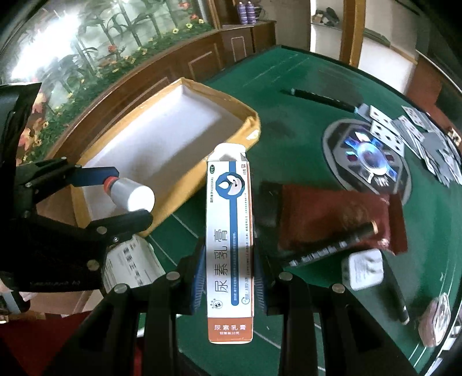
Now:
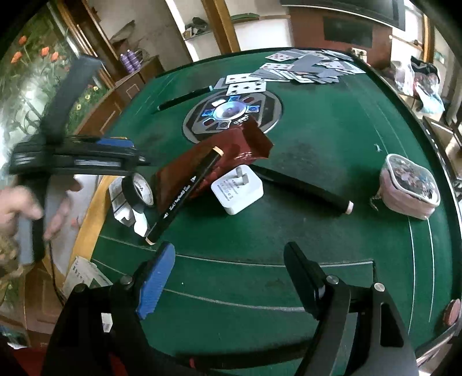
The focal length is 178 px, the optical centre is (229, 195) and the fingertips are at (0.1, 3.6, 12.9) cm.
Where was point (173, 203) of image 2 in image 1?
[309, 256]
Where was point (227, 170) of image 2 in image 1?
[365, 247]
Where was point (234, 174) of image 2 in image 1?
[370, 257]
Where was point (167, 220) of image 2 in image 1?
[290, 265]
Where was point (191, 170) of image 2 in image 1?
[338, 224]
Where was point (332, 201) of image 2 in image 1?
[401, 310]
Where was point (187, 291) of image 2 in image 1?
[268, 336]
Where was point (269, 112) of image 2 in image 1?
[402, 189]
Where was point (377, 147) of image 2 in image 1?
[441, 276]
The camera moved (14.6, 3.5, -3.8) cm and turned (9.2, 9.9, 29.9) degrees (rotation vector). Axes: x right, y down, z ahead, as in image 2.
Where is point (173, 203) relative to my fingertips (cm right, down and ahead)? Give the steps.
Same point in image 1: (309, 256)
Lens distortion: too large to triangulate
Depth by eye ~ 20.3 cm
Right of the camera = (x - centre x) * depth / focal length = (173 - 229) * 20.3 / 178 = -6.4 cm
Down from the camera = (y - centre y) * depth / focal length = (203 - 195) * 20.3 / 178 = 0.9 cm
Offset = (right, down, depth) - fingertips = (-6.4, 0.9, 20.3) - (0.1, 3.6, 12.9) = (-6.5, -2.7, 7.4) cm
Between the fingers? no
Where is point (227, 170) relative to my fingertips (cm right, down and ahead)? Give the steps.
Same point in image 1: (365, 247)
Lens distortion: too large to triangulate
Depth by eye ~ 21.2 cm
Right of the camera = (x - centre x) * depth / focal length = (227 - 229) * 21.2 / 178 = -0.2 cm
Down from the camera = (y - centre y) * depth / focal length = (170 - 195) * 21.2 / 178 = -3.0 cm
Offset = (right, down, depth) - fingertips = (-0.2, -3.0, 21.2) - (0.1, 3.6, 12.9) = (-0.3, -6.6, 8.3) cm
Between the fingers? no
